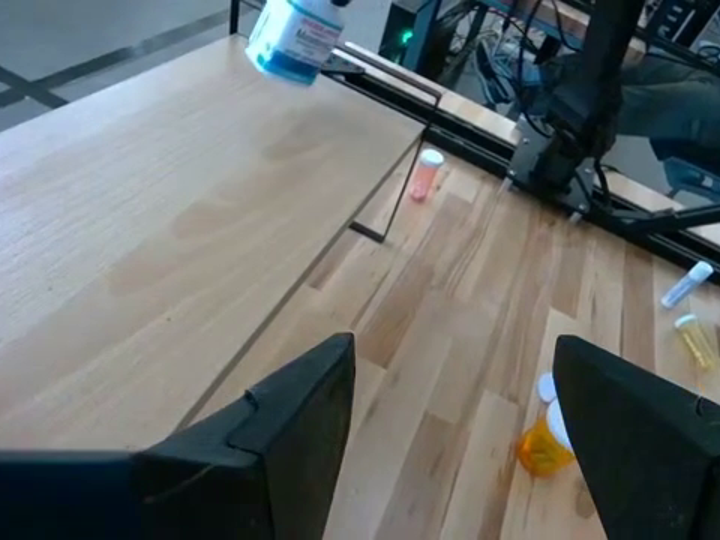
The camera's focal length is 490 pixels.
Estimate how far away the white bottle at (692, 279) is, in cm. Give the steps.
Physical size ≈ 7.4 cm
Edge pixels: (665, 307), (708, 264)
Size in pixels = √((708 - 665)² + (307 - 264)²) = 61 px
Distance from the camera = focal length · physical size / size in pixels = 490 · 7.4 / 61 = 59.4 cm
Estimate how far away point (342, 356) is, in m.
0.092
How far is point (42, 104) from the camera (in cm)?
172.6
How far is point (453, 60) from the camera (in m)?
2.489
